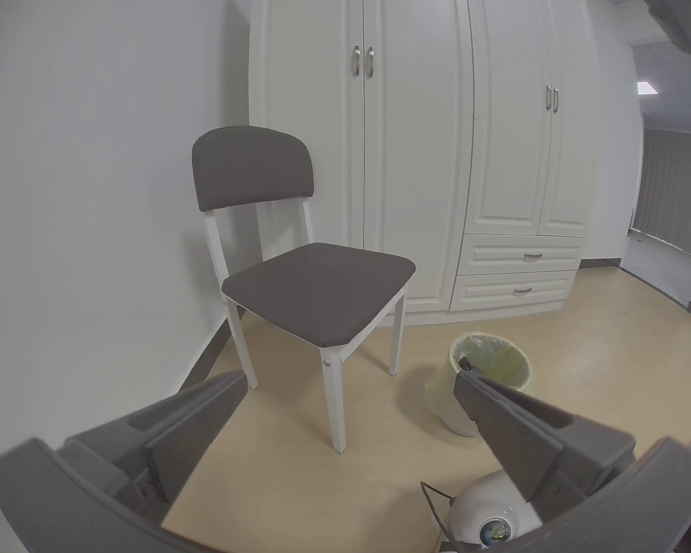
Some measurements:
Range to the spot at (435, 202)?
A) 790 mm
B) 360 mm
A
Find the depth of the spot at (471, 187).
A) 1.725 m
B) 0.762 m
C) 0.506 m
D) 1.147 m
B
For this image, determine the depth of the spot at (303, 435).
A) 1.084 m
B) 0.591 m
B
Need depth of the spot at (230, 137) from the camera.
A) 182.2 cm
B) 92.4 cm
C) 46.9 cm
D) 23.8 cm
C
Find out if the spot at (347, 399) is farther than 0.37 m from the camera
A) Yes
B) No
A
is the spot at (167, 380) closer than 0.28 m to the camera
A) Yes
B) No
B
